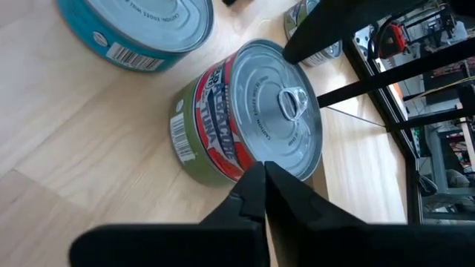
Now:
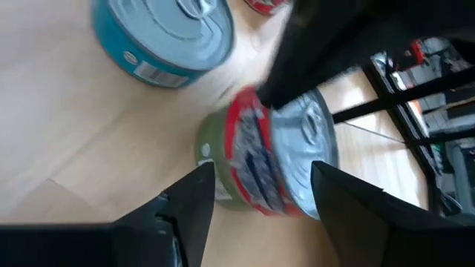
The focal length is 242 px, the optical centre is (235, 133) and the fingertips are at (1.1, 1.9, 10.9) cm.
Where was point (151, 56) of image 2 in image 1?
[122, 37]
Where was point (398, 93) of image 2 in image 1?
[379, 75]
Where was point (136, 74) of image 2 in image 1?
[109, 57]
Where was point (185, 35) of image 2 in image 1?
[160, 14]
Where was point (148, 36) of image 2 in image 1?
[120, 16]
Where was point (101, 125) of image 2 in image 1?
[72, 110]
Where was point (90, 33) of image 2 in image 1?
[54, 12]
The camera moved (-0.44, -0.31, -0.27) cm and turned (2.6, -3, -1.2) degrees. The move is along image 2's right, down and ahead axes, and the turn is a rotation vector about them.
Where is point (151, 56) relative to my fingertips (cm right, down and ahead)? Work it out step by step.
In image 1: (122, 37)
Lens distortion: small
Corrected for the turn = (122, 37) rotated by (-2.6, 3, 1.2) degrees = (141, 49)
Disparity in x = 141 − 151 = -10 px
Pixels from centre = 141 − 235 = -94 px
Depth = (focal length × move right − pixels from centre × move ahead) / disparity = (242 × (-0.44) − (-94) × (-0.27)) / (-10) = (-106.48 − 25.38) / (-10) = -131.86 / (-10) = 13.2 cm
Right of the camera = (x − centre x) × depth / focal length = (151 − 235) × 13.2 / 242 = -4.6 cm
Down from the camera = (y − centre y) × depth / focal length = (56 − 133) × 13.2 / 242 = -4.2 cm
Offset = (right, down, depth) − fingertips = (-4.6, -4.2, 13.2) − (1.1, 1.9, 10.9) = (-5.7, -6.1, 2.3) cm
Would closing now pinch that exact spot? no
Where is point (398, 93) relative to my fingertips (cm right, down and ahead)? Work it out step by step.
In image 1: (379, 75)
Lens distortion: small
Corrected for the turn = (379, 75) rotated by (-2.6, 3, 1.2) degrees = (396, 88)
Disparity in y = 88 − 93 = -5 px, too small to triangulate
Depth ≈ 17.6 cm
Right of the camera ≈ 12.1 cm
Down from the camera ≈ -2.9 cm
Offset = (right, down, depth) − fingertips = (12.1, -2.9, 17.6) − (1.1, 1.9, 10.9) = (11.0, -4.8, 6.7) cm
Would closing now pinch that exact spot? no
